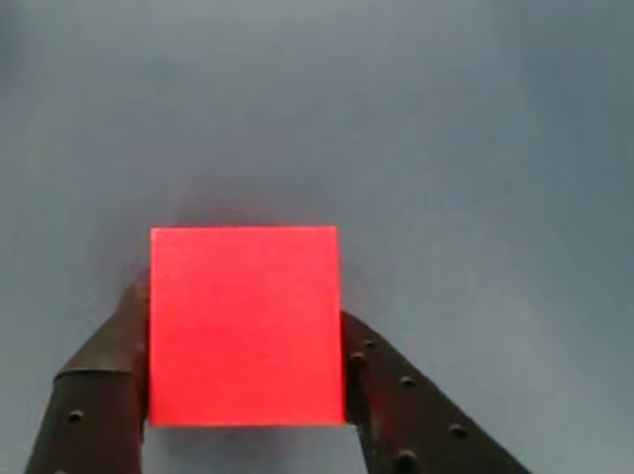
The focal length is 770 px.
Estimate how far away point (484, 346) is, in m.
0.169
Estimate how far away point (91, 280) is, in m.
0.170
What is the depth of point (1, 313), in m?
0.168
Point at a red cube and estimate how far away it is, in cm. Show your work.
Position in the image: (244, 291)
Edges: (246, 227), (246, 426)
Size in the image = 426 - 227 = 199 px
True size ~ 3.4 cm
Distance from the camera = focal length * true size / size in the image = 770 * 3.4 / 199 = 13.2 cm
